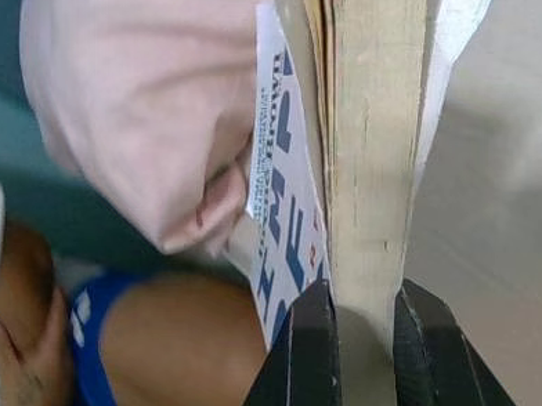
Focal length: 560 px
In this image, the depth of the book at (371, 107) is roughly 9.0 centimetres.
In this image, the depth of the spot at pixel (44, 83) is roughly 44.2 centimetres.
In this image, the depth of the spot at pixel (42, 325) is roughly 72.2 centimetres.
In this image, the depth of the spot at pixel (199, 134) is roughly 42.3 centimetres.
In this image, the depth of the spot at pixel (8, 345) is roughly 70.3 centimetres.
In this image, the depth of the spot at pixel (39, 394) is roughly 70.9 centimetres.
